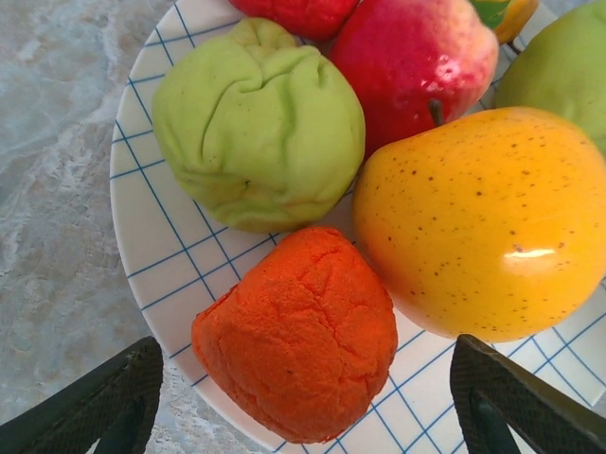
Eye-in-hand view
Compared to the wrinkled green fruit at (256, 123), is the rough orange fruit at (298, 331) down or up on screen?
Down.

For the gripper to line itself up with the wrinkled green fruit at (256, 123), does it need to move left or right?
Left.

